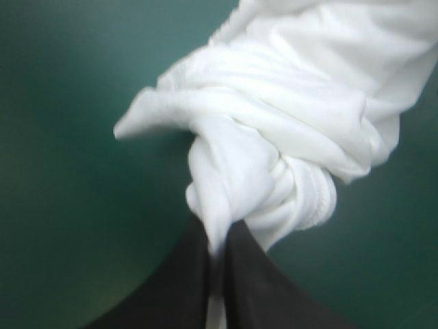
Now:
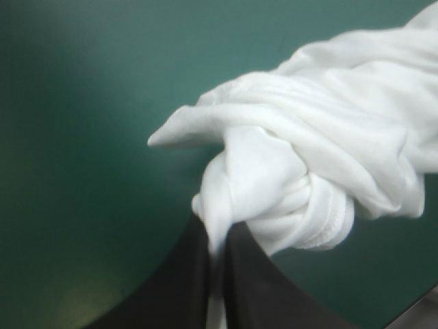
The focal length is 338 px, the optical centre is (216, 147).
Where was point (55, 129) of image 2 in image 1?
[59, 232]
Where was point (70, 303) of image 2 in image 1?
out of view
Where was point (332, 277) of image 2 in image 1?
out of view
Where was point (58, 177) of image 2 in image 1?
[69, 289]
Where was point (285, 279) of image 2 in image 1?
on the gripper
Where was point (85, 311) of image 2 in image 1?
out of view
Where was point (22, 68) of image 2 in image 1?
[12, 159]
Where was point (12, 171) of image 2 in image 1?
[18, 285]
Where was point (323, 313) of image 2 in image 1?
on the gripper
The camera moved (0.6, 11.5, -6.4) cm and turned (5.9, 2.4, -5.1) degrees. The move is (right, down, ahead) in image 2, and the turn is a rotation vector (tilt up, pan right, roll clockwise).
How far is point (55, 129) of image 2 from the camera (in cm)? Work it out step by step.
In image 1: (59, 232)
Lens distortion: small
Without the rotation = (59, 232) rotated by (-5.9, -2.4, 5.1) degrees = (27, 256)
Disparity in y = 256 − 129 = 127 px
Pixels from centre = 256 − 147 = 109 px
Depth = (focal length × move down − pixels from centre × move ahead) / disparity = (338 × 11.5 − 109 × (-6.4)) / 127 = (3887 − (-697.6)) / 127 = 4584.6 / 127 = 36.1 cm
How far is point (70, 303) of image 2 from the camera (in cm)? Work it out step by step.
In image 1: out of view, so can't triangulate
Depth by eye ≈ 32.7 cm
